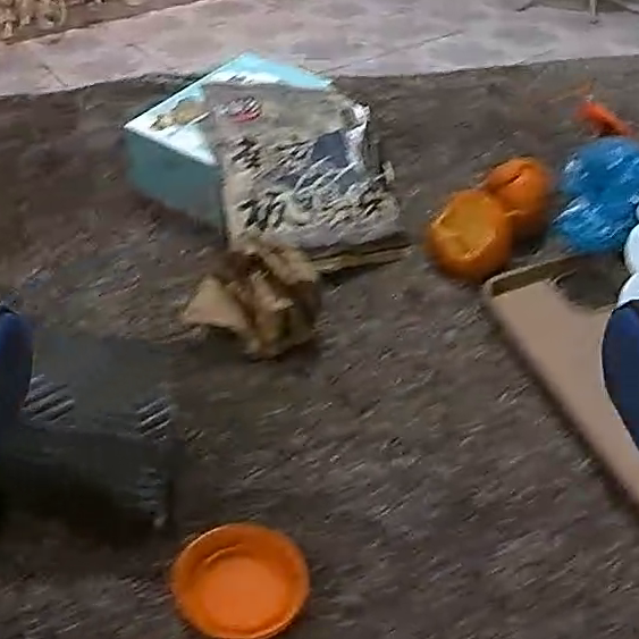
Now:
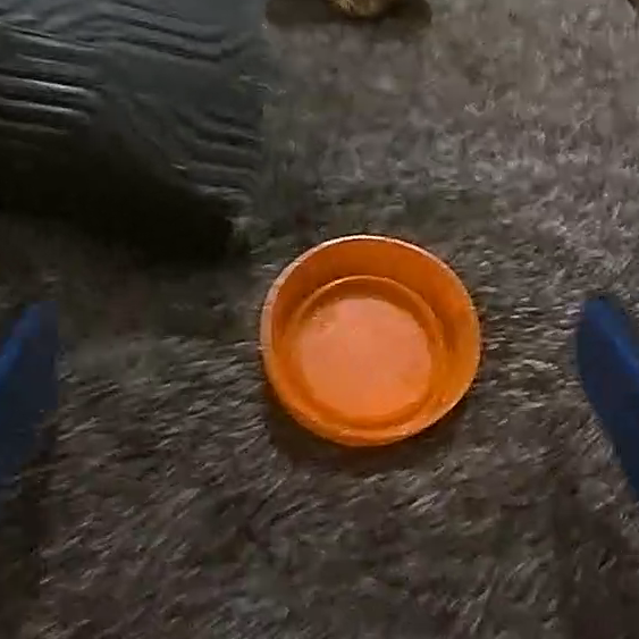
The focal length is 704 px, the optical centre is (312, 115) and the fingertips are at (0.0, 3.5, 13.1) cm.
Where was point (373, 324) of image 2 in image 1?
[245, 575]
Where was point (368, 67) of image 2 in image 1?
[267, 398]
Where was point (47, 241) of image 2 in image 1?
[49, 519]
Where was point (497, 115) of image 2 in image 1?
[355, 431]
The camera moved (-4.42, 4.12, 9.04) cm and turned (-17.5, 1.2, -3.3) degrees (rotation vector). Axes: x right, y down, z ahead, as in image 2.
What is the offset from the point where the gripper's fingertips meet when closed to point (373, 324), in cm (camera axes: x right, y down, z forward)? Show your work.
Match in image 1: (245, 575)
Lens distortion: too large to triangulate
Depth by eye ≈ 13.3 cm
Right of the camera ≈ 1.2 cm
Down from the camera ≈ 4.1 cm
From the fingertips = (right, down, depth) - fingertips = (1.2, 4.1, 13.3) - (0.0, 3.5, 13.1) = (1.2, 0.6, 0.2) cm
Between the fingers? yes
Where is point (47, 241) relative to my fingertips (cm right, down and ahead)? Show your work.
Match in image 1: (49, 519)
Lens distortion: too large to triangulate
Depth by eye ≈ 14.6 cm
Right of the camera ≈ -5.9 cm
Down from the camera ≈ 2.8 cm
From the fingertips = (right, down, depth) - fingertips = (-5.9, 2.8, 14.6) - (0.0, 3.5, 13.1) = (-5.9, -0.7, 1.5) cm
Between the fingers? no
